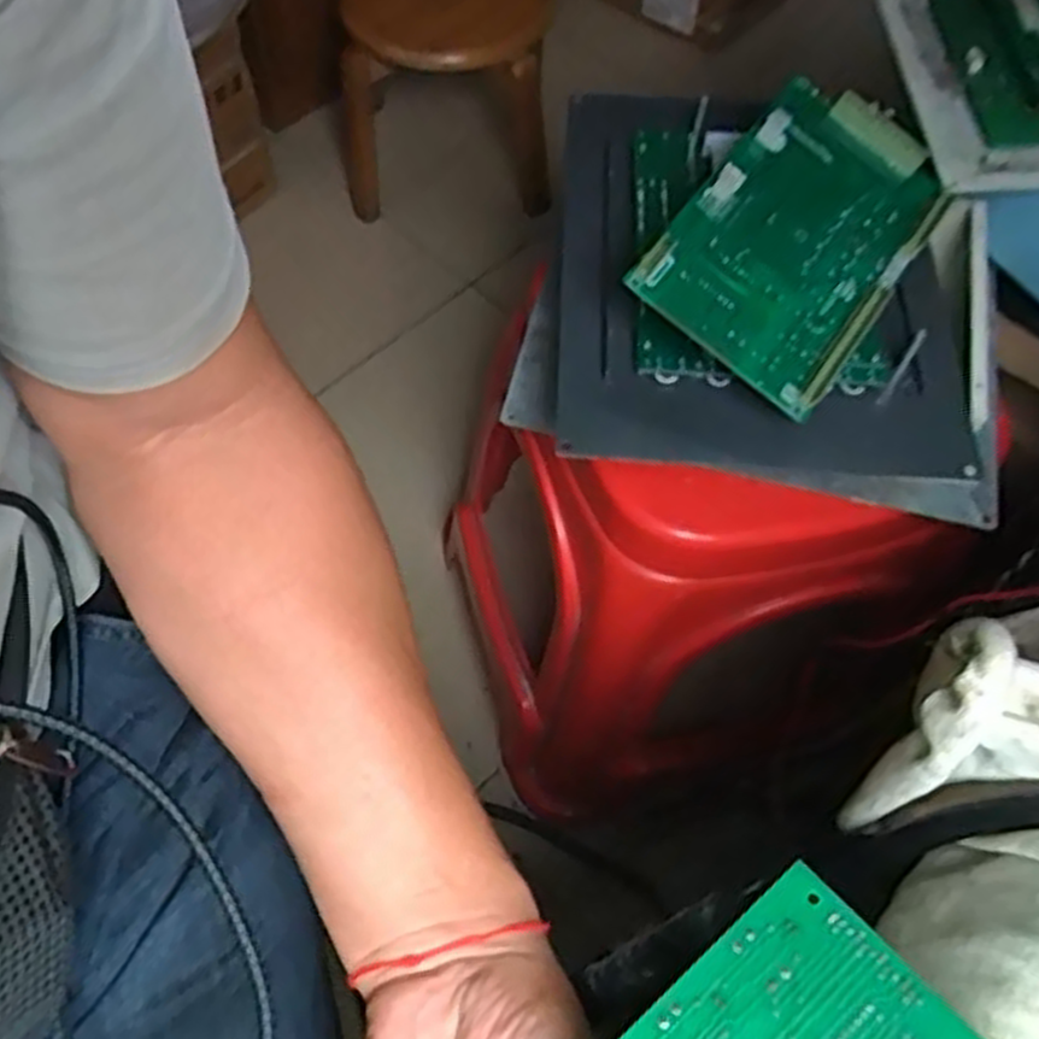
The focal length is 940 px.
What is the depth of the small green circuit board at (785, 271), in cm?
53.0
